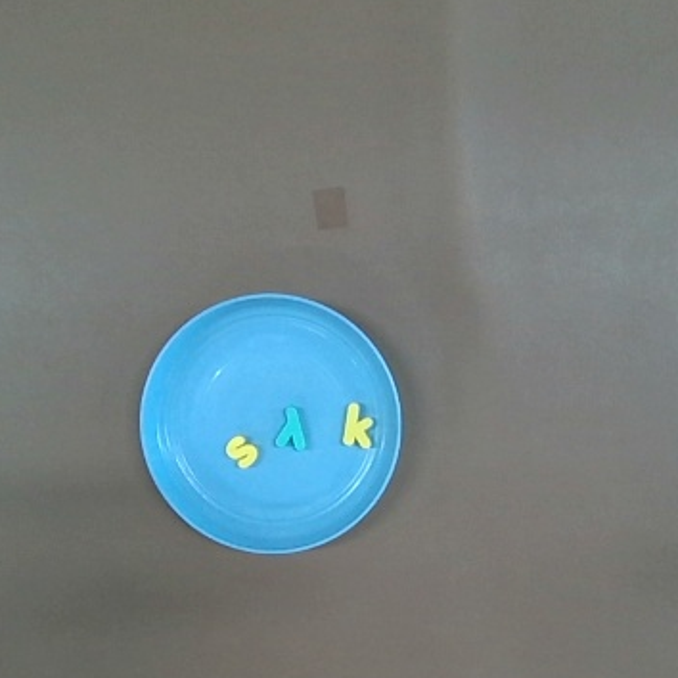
Determine whether the blue plate at <253, 357> is wider than 0.33 m.
Answer: No
What is the depth value of the blue plate at <253, 357> in meters?
Answer: Looks like 0.572 m.
